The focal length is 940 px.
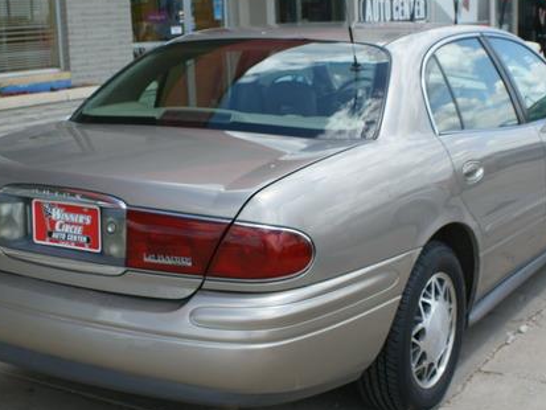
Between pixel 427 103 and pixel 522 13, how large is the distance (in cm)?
1826

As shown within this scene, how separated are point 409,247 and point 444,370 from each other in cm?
72

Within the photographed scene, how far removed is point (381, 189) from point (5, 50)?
5281 millimetres

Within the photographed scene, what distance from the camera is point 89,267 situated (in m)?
3.21

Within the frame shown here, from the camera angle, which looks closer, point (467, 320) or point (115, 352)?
point (115, 352)

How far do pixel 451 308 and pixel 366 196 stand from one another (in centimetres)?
91

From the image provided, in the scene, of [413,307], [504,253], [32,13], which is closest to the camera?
[413,307]

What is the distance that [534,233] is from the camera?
478cm

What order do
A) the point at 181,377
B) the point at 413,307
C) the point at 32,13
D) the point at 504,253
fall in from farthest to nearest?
the point at 32,13, the point at 504,253, the point at 413,307, the point at 181,377

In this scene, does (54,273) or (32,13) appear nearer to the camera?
(54,273)

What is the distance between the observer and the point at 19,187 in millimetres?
3358

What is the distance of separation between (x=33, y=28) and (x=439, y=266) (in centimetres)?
538

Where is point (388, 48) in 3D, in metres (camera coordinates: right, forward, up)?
(0.51, 4.12, 0.69)

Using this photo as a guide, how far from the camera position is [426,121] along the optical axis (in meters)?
3.95

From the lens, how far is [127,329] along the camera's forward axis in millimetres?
3084

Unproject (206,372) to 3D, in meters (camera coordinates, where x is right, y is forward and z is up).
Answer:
(-0.21, 3.00, -0.53)

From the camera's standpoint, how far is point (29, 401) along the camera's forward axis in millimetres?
4078

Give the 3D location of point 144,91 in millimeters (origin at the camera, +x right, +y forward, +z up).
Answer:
(-607, 4428, 535)

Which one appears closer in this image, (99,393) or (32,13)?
(99,393)

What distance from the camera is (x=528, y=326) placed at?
4.96 metres

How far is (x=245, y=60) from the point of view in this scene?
167 inches

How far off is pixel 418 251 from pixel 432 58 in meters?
1.09

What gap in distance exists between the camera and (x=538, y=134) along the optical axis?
15.9ft
